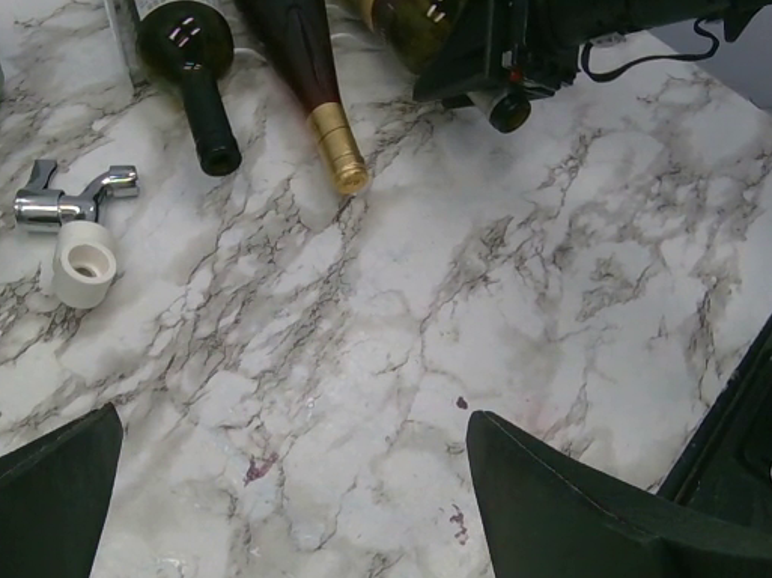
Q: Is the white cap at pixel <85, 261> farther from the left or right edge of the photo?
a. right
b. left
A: a
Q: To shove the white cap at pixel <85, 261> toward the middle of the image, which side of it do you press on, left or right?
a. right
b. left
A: b
